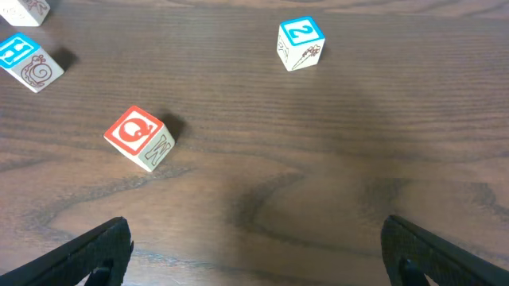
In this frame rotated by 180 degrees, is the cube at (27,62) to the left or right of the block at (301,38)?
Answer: Right
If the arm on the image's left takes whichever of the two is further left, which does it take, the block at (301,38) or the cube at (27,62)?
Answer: The cube
